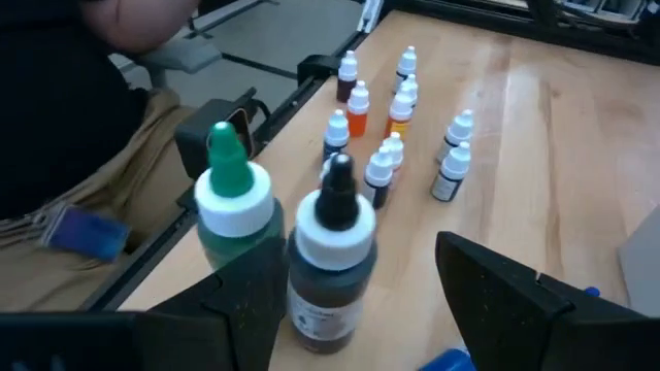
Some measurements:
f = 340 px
### Does the dark bottle seen at (330, 257) lie left or right of the jaws?
Left for the dark bottle seen at (330, 257).

### How much up or down, in end-effector terms, separates the jaws' aim from the dark bottle seen at (330, 257) (cm)?
Shift 0.4 cm down to line up.

### If the end effector should aim straight at the green bottle seen at (232, 206), what in-plane move is needed (cm)?
Move 4.4 cm to the left and 0.9 cm up to align with the green bottle seen at (232, 206).

### The green bottle seen at (232, 206) — how far ahead of the fingertips along the approach axis (cm)?
0.9 cm along the approach axis.

### Checking: how far is the dark bottle seen at (330, 257) from my camera right now (cm)?
Maybe 10.9 cm.

